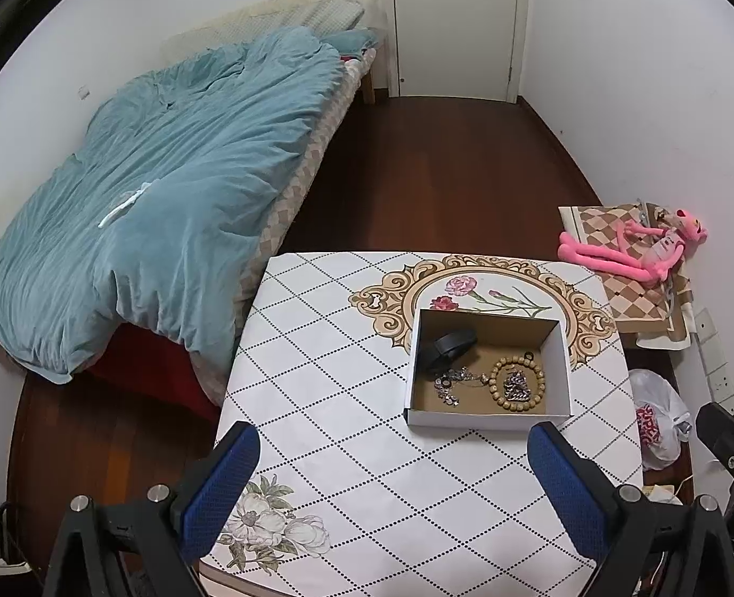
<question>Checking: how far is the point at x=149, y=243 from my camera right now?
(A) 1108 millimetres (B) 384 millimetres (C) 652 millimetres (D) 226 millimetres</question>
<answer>B</answer>
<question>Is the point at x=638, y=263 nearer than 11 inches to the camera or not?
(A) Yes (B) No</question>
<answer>B</answer>
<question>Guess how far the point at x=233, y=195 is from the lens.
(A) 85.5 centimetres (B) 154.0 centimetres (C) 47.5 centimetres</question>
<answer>C</answer>
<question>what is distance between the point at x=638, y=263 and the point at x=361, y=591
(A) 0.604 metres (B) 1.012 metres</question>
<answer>B</answer>
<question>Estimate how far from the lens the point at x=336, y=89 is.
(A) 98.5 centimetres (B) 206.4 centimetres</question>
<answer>A</answer>
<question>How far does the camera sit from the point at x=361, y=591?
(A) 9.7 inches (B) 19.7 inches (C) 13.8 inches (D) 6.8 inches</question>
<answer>A</answer>
